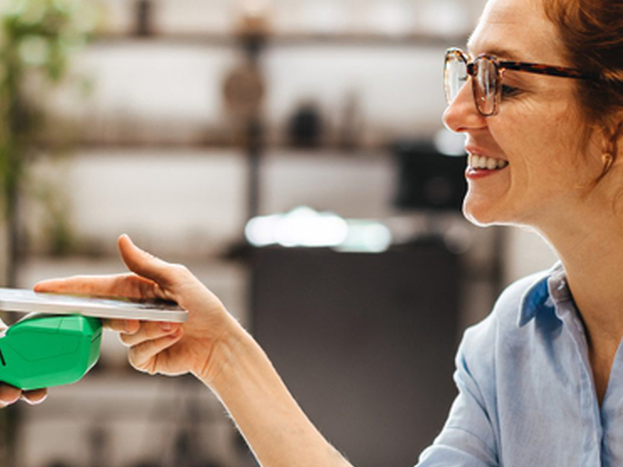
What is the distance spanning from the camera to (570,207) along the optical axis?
1432 mm

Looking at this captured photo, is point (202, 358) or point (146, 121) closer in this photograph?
point (202, 358)

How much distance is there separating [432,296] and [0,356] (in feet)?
14.9

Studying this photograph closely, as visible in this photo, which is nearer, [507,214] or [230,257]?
[507,214]

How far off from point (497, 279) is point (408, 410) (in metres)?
1.42

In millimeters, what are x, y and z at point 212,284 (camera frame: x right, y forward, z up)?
(-572, 7136, -297)

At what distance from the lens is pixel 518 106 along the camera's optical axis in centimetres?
144

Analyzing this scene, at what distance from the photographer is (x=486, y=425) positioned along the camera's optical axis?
4.85 feet

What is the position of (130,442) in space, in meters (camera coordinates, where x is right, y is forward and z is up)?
(-1.03, 6.98, -1.19)

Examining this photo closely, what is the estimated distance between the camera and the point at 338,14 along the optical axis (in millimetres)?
6907

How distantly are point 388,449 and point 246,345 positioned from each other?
14.1ft

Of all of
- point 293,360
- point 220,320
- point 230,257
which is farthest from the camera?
point 230,257

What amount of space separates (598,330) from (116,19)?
6.06 m

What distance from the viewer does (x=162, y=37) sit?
689 centimetres

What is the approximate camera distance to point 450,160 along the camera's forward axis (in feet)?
19.9

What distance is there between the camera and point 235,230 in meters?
7.18

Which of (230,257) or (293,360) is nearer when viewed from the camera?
(293,360)

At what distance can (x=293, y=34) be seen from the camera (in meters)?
6.87

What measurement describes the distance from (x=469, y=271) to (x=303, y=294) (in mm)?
1514

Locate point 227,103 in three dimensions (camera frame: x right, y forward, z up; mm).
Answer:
(-470, 6984, 722)

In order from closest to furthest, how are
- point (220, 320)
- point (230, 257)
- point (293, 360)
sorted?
point (220, 320) < point (293, 360) < point (230, 257)

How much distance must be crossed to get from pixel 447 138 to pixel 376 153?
40 centimetres

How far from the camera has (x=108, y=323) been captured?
1.36m
